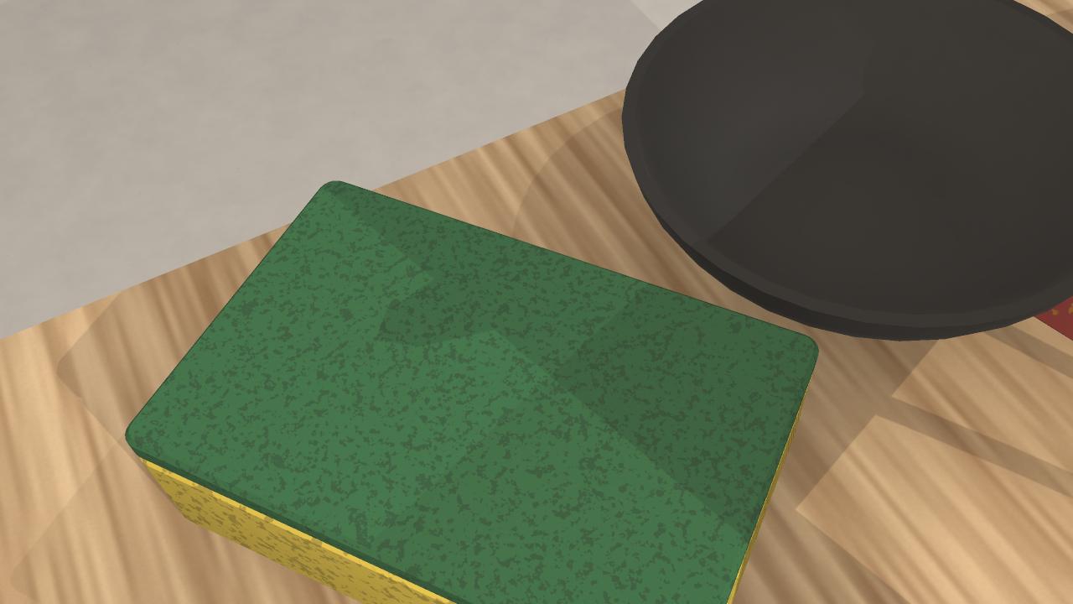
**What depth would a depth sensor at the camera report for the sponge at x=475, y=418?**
Close to 17.9 cm.

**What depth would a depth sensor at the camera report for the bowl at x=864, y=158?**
Close to 25.3 cm.

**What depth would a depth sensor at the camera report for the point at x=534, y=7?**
Close to 171.0 cm.

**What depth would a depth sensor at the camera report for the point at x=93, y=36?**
Close to 172.7 cm.

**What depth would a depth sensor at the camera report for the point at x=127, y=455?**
Close to 21.8 cm.

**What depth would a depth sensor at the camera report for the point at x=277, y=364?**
Close to 18.9 cm.

